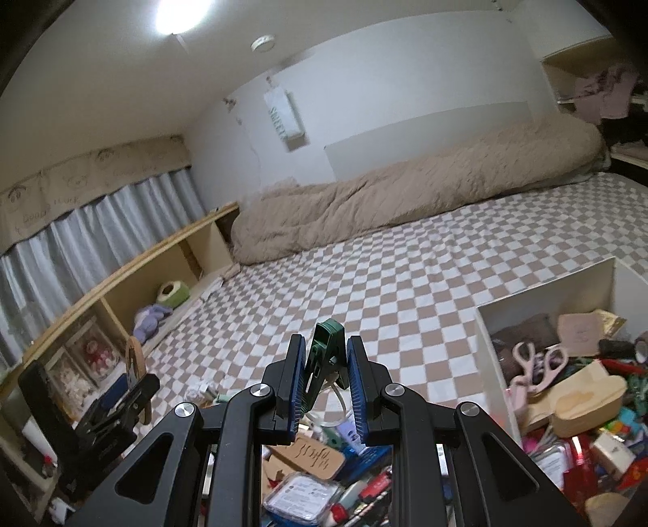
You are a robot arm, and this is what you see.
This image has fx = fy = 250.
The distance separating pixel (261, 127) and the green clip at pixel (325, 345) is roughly 1.39 m.
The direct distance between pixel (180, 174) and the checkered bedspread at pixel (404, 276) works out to 1.45 m.
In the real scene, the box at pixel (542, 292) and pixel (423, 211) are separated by 0.70 m, point to point.
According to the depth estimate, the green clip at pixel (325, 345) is 0.10 m from the camera.
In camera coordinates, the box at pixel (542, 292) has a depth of 0.22 m.
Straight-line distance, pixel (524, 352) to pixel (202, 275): 1.43 m.
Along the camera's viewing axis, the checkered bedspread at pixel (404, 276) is 0.60 m out.
